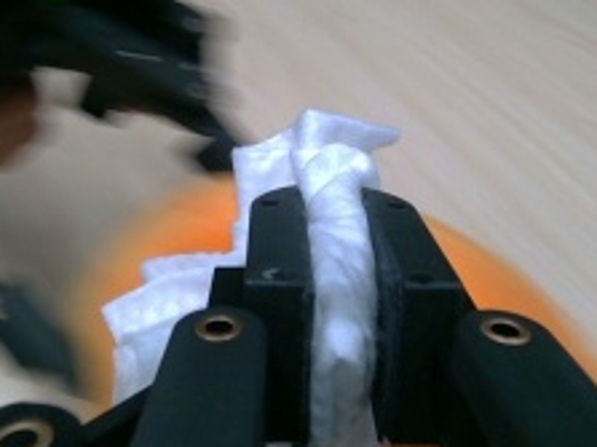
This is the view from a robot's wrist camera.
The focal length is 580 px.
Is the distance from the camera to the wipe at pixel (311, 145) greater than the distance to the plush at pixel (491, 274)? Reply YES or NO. NO
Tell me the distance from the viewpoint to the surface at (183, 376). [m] 0.061
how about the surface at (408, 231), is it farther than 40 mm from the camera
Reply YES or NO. YES
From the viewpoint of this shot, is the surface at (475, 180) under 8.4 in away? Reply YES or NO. NO
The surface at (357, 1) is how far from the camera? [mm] 435
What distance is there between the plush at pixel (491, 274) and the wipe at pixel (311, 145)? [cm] 18.8
